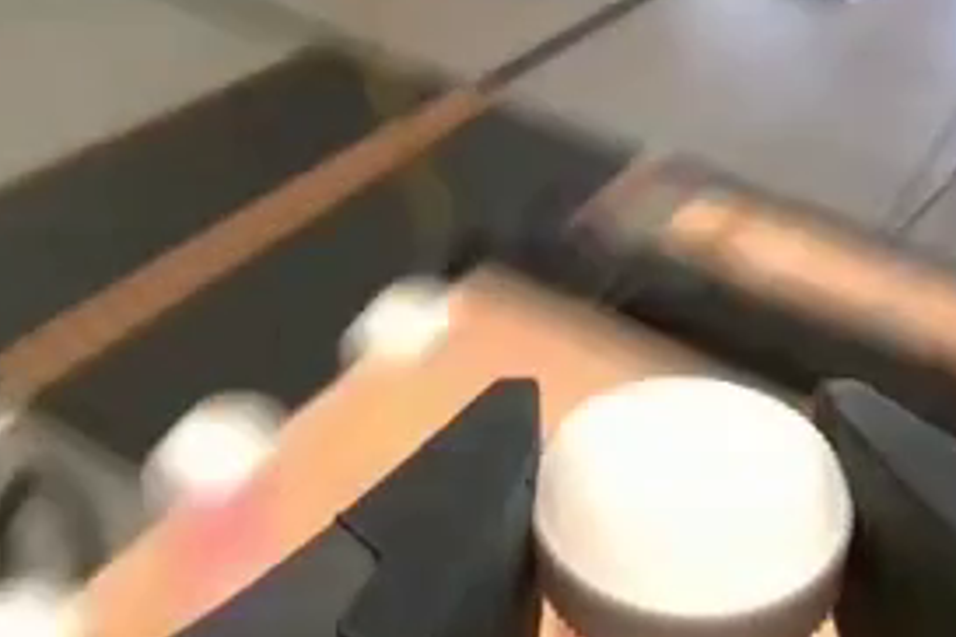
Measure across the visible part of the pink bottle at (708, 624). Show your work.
True size ≈ 1.9 cm
Endpoints: (565, 624), (817, 624)
Size in the image = 817 - 565 = 252 px
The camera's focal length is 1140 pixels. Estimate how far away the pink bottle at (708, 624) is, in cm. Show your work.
Depth = focal length * true size / size in the image = 1140 * 1.9 / 252 = 8.6 cm
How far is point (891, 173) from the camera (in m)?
2.777
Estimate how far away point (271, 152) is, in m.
2.478
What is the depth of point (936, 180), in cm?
276.7
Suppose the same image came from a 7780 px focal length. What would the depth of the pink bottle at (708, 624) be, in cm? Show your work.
Depth = focal length * true size / size in the image = 7780 * 1.9 / 252 = 58.7 cm
